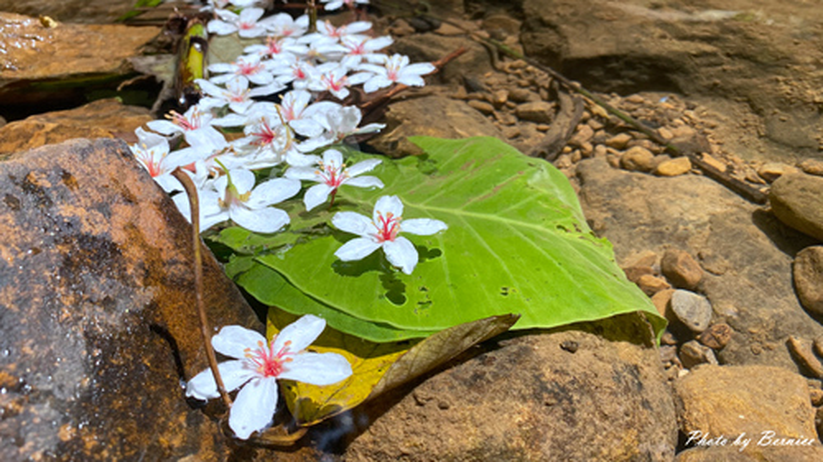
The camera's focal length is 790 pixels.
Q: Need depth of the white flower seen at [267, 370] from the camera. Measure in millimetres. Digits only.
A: 247
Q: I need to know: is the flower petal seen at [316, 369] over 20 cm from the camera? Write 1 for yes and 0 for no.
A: 1
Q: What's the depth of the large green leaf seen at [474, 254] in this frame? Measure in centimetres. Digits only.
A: 29.4
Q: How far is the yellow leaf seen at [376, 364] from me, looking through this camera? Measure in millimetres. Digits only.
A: 267
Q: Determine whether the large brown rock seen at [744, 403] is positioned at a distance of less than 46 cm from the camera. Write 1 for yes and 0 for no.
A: 1
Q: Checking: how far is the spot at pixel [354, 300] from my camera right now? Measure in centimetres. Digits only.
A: 27.4
